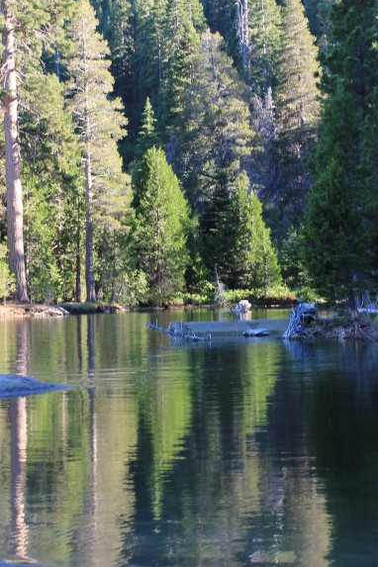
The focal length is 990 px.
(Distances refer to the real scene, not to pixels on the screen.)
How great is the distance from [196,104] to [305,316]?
4189 centimetres

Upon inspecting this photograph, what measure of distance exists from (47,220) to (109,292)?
6.29 metres

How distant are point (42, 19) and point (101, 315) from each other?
55.9ft

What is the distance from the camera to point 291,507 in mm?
10180

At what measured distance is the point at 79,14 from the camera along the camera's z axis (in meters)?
61.6

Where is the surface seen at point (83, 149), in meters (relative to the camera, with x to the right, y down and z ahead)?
(-6.67, -8.46, 61.96)

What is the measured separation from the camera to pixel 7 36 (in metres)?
51.3

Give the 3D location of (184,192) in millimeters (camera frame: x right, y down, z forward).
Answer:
(-329, -6835, 73944)

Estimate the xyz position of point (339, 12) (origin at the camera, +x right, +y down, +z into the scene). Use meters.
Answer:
(6.54, -11.73, 42.50)

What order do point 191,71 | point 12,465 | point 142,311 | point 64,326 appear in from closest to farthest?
1. point 12,465
2. point 64,326
3. point 142,311
4. point 191,71

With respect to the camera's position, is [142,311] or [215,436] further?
[142,311]

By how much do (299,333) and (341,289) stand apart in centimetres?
272

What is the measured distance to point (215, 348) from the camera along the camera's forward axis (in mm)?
30935

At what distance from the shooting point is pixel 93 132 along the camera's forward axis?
62.4 m

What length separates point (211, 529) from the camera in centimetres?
933

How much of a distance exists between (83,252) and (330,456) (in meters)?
53.0

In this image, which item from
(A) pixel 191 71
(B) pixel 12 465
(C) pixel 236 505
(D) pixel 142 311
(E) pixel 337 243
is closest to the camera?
(C) pixel 236 505

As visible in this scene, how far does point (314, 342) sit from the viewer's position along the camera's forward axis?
1319 inches

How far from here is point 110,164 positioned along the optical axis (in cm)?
6249

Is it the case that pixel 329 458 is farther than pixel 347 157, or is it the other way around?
pixel 347 157

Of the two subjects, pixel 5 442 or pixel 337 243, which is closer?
pixel 5 442

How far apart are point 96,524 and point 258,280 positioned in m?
57.5

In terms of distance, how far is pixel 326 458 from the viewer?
503 inches
